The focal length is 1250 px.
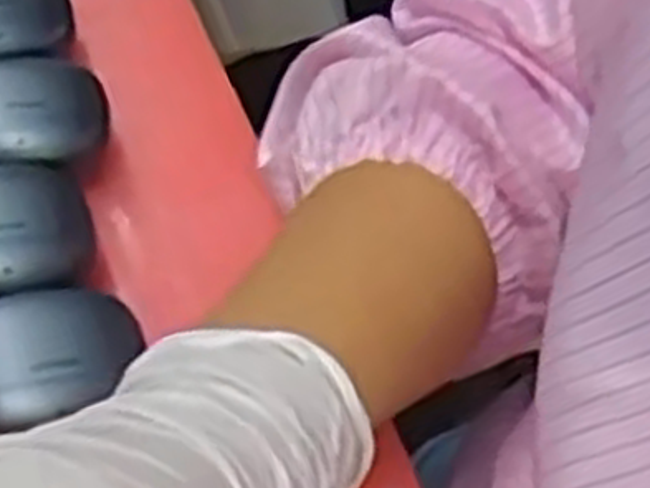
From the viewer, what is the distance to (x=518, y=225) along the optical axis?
1.172ft

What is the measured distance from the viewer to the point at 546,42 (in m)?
0.362

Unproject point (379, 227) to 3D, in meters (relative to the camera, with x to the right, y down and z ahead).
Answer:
(0.015, -0.005, 0.348)

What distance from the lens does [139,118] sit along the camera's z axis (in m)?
0.453

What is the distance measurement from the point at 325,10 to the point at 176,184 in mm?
1325

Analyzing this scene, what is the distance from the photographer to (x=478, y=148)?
0.358 m

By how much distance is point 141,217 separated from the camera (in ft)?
1.385

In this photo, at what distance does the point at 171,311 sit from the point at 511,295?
0.350 ft

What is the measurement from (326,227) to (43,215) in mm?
90

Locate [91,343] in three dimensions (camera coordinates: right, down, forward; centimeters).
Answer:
(-6.6, 2.8, 34.9)

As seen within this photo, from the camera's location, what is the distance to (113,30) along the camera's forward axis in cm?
47.9

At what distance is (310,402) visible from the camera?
28.7 cm

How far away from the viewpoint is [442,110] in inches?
14.14

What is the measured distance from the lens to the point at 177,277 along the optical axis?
405mm

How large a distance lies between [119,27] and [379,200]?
17.4cm

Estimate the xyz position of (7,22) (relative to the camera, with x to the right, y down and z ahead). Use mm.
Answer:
(-113, -79, 435)
